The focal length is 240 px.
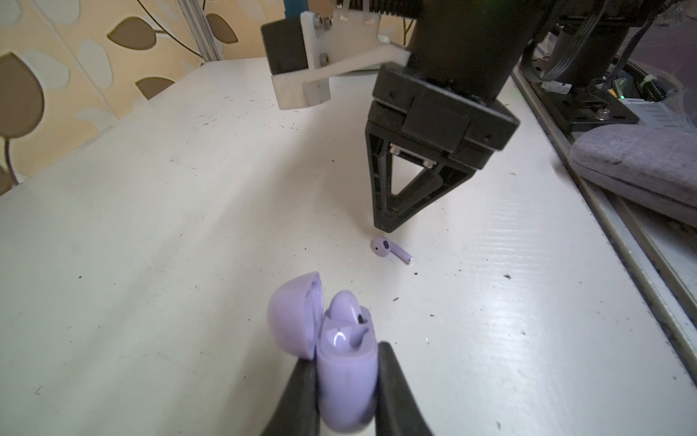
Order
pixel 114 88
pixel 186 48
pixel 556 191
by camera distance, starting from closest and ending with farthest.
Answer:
pixel 556 191, pixel 114 88, pixel 186 48

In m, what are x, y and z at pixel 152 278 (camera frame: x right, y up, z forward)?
(-0.174, -0.051, 0.215)

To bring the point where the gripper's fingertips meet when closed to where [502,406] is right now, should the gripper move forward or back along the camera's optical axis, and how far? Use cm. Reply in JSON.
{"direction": "forward", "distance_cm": 3.7}

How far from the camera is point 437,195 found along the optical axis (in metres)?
0.15

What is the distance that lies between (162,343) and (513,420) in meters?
0.23

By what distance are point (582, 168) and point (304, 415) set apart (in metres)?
0.29

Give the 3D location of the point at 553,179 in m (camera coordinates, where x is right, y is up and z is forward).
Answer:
(0.198, 0.034, 0.234)

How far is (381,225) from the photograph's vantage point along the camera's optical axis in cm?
19.0

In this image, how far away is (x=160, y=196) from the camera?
0.962 ft

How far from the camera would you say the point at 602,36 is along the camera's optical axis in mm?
260

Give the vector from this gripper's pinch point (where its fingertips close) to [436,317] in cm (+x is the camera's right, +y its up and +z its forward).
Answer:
(6.1, -1.3, 7.1)

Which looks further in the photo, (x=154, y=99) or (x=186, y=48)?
(x=186, y=48)

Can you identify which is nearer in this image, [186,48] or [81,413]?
[81,413]

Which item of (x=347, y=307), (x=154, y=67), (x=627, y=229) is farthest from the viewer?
(x=154, y=67)

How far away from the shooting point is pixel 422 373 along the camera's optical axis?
0.14 m

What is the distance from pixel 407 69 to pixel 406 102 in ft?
0.07

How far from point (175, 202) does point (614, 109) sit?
515mm

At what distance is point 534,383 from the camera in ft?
0.45

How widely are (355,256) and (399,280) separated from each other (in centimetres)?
4.0

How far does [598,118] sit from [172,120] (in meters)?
0.62

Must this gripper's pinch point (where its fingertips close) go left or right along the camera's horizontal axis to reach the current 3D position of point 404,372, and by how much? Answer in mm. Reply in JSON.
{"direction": "right", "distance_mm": 35}

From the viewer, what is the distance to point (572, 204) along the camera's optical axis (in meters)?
0.21

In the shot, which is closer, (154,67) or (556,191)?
(556,191)

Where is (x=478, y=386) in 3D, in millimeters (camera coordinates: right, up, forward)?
(74, -90, 138)

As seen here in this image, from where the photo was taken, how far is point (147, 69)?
0.55 meters

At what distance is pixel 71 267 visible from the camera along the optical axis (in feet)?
0.77

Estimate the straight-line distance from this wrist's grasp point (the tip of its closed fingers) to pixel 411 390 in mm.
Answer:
74
